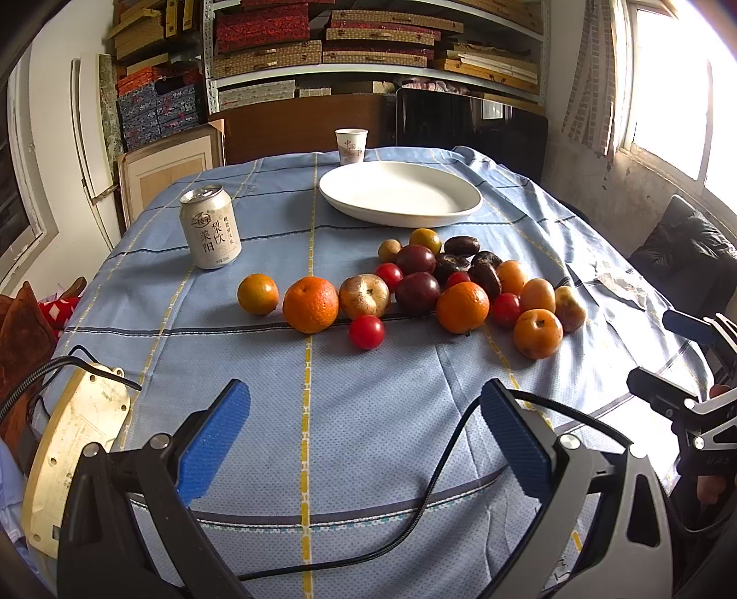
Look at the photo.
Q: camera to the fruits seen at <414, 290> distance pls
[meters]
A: 0.237 meters
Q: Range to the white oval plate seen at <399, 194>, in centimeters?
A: 45.4 centimeters
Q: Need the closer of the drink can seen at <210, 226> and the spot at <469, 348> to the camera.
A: The spot at <469, 348>
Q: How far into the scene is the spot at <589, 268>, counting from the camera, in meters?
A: 0.324 meters
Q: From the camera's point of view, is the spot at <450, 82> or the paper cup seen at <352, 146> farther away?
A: The spot at <450, 82>
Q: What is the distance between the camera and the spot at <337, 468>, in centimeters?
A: 14.5 centimeters
